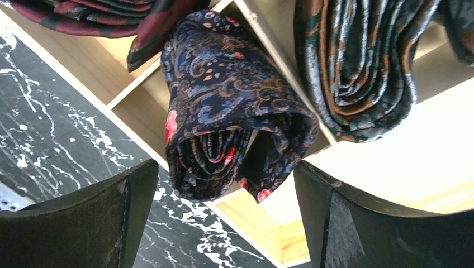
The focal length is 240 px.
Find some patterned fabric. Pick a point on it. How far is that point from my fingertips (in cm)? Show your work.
Where the fingertips would meet: at (224, 165), depth ≈ 14.9 cm
Patterned fabric: at (234, 97), depth ≈ 9.5 cm
Forward = object depth − fingertip depth = 9.5 − 14.9 = -5.4 cm
Right of the fingertips ≈ 0.7 cm
Down from the fingertips ≈ -3.3 cm
Straight-line distance = √(forward² + right² + down²) = √((-5.4)² + 0.7² + (-3.3)²) = 6.4 cm
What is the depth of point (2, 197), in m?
0.28
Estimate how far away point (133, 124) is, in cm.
17.1
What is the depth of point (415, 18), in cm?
11.1
